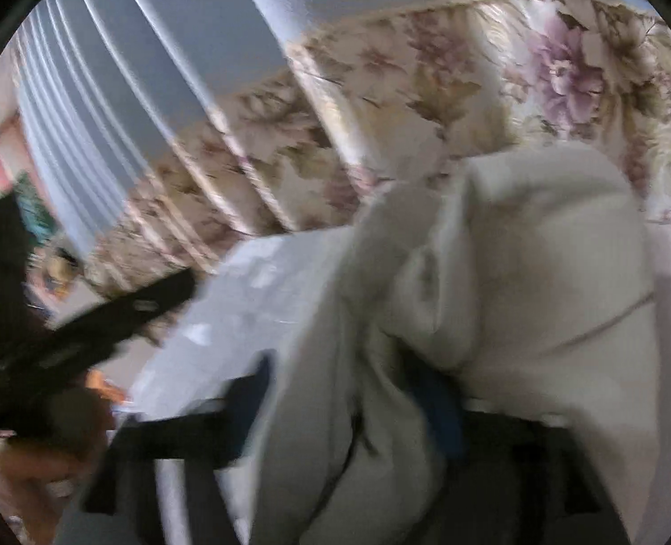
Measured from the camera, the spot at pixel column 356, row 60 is 21.7 centimetres away.
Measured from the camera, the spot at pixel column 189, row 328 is 41.1 centimetres away.
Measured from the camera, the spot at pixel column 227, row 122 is 33.9 centimetres away.
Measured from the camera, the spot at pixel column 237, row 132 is 35.2 centimetres away.
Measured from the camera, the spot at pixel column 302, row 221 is 46.2 centimetres away.
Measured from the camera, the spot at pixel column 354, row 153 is 29.7 centimetres away.
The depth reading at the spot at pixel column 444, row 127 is 28.1 centimetres.
